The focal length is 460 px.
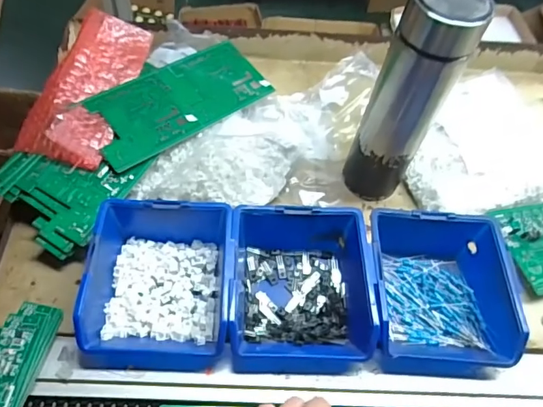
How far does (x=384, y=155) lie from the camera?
458mm

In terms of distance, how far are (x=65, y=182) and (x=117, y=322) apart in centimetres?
15.1

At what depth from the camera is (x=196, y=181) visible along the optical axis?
47.8 centimetres

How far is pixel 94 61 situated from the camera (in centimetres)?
49.9

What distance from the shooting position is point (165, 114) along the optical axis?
19.71 inches

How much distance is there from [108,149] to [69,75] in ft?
0.32

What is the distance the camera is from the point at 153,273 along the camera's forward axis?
0.43 m

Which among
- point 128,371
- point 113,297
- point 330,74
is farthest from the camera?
point 330,74

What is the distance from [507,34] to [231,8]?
2.421 ft

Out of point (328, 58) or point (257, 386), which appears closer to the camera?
point (257, 386)

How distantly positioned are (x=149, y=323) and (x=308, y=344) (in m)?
0.14

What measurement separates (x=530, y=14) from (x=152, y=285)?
1.69m

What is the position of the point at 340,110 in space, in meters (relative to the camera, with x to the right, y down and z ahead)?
(0.083, -0.113, 0.563)

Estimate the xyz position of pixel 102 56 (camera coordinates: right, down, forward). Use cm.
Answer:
(-18.7, -16.3, 50.5)

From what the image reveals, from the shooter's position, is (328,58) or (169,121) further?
(328,58)

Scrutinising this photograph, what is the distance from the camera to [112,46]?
1.678 ft

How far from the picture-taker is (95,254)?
38.3cm

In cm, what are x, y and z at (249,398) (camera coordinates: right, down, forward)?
(-1.8, 16.0, 37.4)

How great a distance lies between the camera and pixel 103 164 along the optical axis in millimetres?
459

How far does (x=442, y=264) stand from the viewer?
466 millimetres

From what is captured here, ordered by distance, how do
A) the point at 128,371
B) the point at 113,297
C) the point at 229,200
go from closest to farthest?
the point at 128,371 < the point at 113,297 < the point at 229,200

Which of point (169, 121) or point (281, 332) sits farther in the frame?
point (169, 121)

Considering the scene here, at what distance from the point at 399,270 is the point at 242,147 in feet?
0.68
